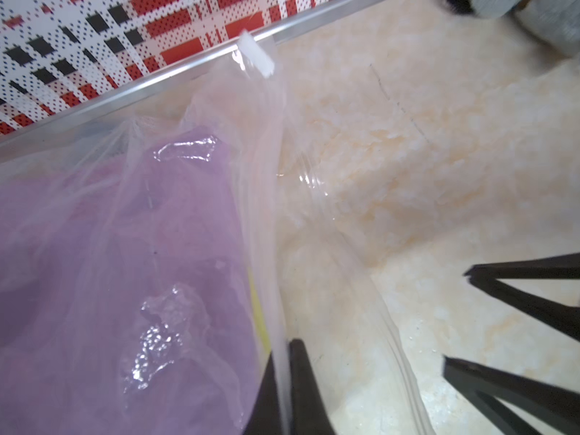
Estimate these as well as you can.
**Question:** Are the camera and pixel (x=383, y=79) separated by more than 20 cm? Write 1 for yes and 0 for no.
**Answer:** 1

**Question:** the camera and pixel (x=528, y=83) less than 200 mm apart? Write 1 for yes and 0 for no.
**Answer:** 0

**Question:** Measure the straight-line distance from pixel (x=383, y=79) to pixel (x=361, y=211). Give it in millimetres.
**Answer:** I get 199 mm.

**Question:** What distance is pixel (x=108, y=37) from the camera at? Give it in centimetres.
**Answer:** I'd say 34.3 cm.

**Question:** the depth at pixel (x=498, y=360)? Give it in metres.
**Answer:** Its depth is about 0.278 m.

